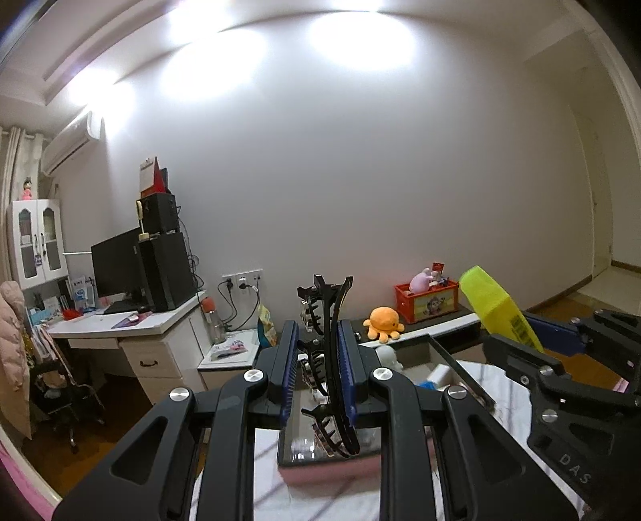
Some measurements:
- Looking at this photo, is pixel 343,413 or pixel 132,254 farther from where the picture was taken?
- Pixel 132,254.
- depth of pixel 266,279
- 1.38 meters.
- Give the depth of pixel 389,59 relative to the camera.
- 1.17 meters.
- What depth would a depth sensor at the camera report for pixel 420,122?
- 1.25 meters.
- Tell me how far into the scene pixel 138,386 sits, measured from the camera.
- 1.48 meters.
